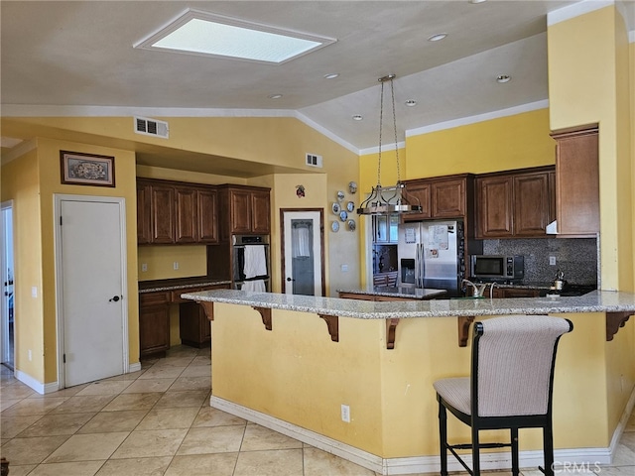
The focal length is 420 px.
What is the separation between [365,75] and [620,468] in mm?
3921

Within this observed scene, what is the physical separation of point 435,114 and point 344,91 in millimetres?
1552

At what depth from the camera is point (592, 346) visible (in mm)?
2678

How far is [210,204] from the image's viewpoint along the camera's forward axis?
240 inches

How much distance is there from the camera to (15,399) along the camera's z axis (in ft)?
13.6

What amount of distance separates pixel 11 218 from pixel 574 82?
19.9 ft

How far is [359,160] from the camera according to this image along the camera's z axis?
7426 millimetres

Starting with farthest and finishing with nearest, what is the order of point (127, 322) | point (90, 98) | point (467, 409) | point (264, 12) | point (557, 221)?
point (127, 322)
point (90, 98)
point (557, 221)
point (264, 12)
point (467, 409)

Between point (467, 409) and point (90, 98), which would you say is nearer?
point (467, 409)

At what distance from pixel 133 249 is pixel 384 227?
182 inches

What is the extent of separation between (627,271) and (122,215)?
197 inches

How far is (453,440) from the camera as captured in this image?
267cm

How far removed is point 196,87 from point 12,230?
2877 millimetres

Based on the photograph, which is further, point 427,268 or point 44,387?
point 427,268

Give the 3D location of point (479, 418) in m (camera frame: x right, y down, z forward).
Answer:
(0.80, 0.89, 2.05)

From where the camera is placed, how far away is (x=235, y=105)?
201 inches

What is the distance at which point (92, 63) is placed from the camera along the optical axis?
3.27 metres

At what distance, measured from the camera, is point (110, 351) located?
4.77 meters

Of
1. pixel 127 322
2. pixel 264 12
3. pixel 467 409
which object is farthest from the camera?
pixel 127 322

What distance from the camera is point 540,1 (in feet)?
10.1

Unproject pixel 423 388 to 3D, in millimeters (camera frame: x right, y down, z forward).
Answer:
(677, 962, 2670)

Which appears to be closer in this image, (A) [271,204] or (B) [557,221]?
(B) [557,221]

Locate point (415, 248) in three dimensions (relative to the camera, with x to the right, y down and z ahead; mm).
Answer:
(1427, 152, 6090)
